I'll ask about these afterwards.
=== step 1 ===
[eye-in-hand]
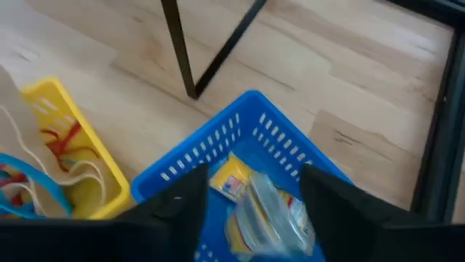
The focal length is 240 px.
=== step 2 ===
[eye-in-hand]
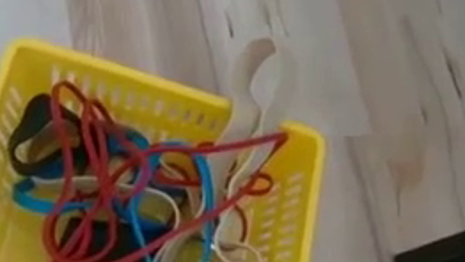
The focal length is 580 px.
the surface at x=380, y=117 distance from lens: 0.380 m.
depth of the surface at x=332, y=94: 0.377 m.
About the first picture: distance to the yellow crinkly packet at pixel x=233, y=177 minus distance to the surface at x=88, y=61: -0.060 m.
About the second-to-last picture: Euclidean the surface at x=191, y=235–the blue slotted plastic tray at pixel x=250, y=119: 0.129 m.
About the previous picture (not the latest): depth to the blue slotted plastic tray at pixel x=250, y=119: 0.194 m.
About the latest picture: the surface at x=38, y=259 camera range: 0.288 m.
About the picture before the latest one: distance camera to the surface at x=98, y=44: 0.256 m.
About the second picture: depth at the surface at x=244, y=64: 0.302 m.
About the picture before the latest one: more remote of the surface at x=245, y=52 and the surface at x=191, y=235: The surface at x=245, y=52.
